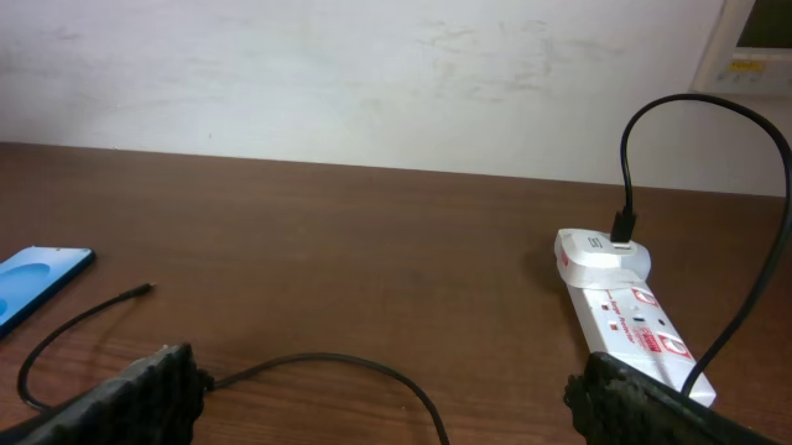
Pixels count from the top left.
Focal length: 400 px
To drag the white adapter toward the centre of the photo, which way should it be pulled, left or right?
left
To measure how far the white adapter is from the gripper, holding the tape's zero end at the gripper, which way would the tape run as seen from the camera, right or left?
right
